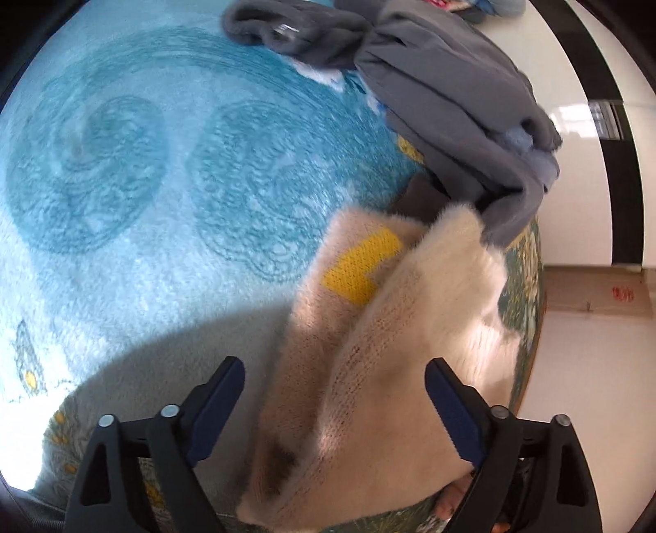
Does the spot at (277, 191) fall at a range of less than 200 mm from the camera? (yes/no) yes
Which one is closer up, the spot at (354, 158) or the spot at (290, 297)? spot at (290, 297)
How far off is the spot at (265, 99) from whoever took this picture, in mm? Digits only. 130
